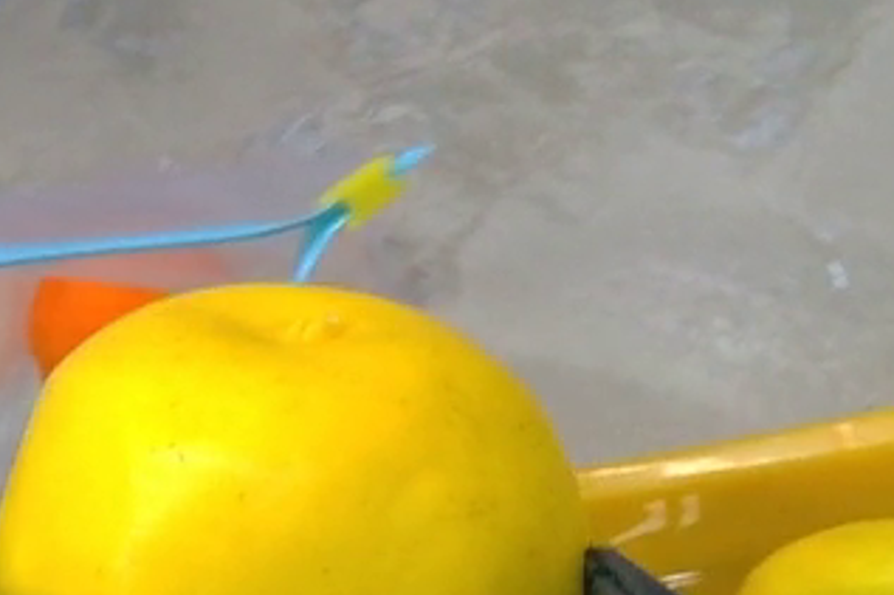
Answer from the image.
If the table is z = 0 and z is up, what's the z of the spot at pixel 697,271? Its height is 0.0cm.
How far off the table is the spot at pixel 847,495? Its height is 4.9cm.
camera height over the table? It's 36.4cm up.
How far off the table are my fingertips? The drop is 23.4cm.
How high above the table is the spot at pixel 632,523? Its height is 4.9cm.
